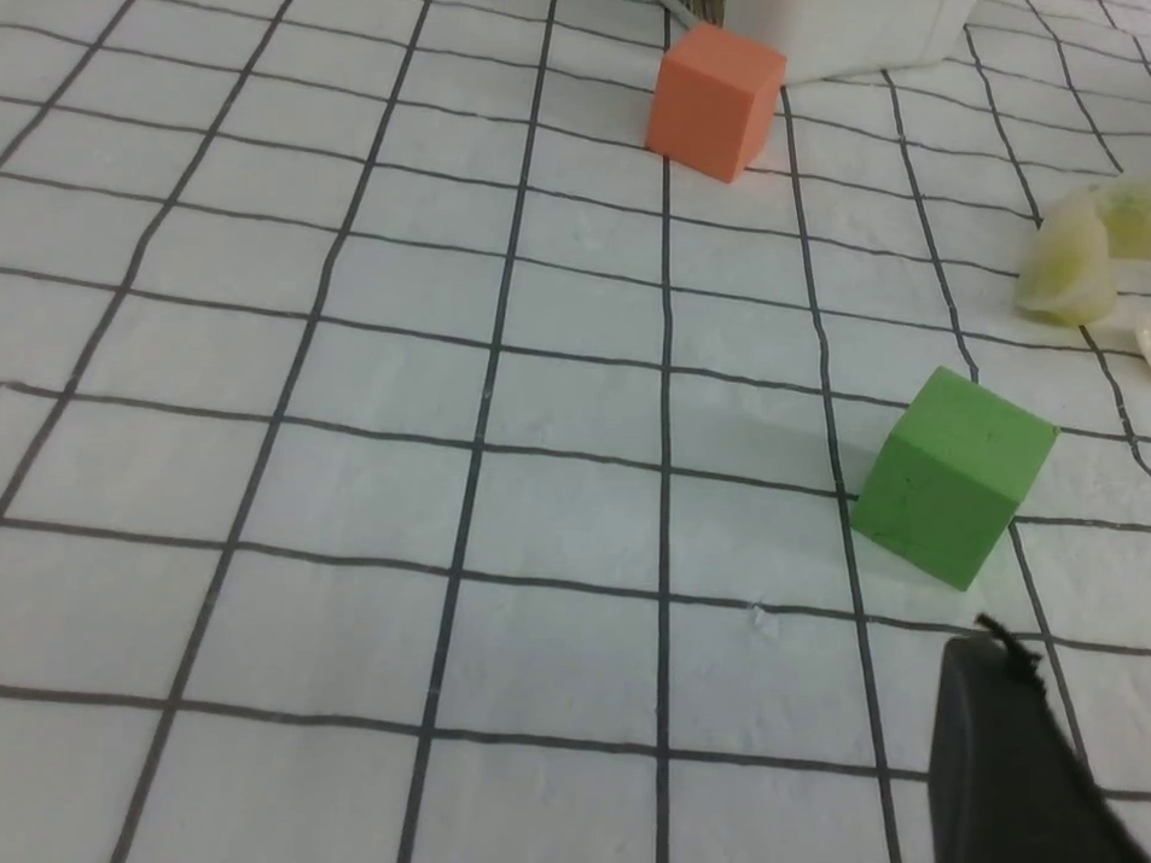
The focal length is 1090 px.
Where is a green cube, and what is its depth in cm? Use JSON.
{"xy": [953, 476], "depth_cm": 26.1}
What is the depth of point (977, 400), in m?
0.278
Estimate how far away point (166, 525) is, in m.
0.242
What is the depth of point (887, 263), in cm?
37.7
